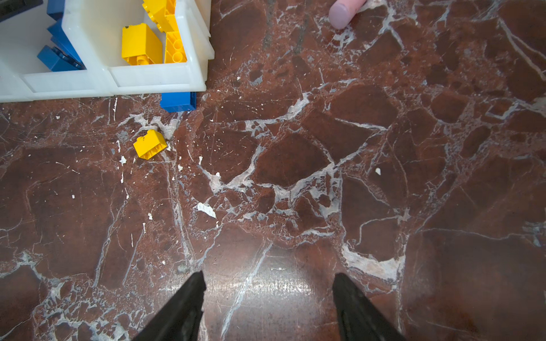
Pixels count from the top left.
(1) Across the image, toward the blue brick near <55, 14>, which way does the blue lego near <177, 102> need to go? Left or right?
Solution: left
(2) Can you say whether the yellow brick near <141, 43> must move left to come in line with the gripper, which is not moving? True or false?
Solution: false
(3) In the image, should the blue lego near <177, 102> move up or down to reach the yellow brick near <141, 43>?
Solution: up
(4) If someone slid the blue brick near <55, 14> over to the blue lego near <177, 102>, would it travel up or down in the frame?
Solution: down
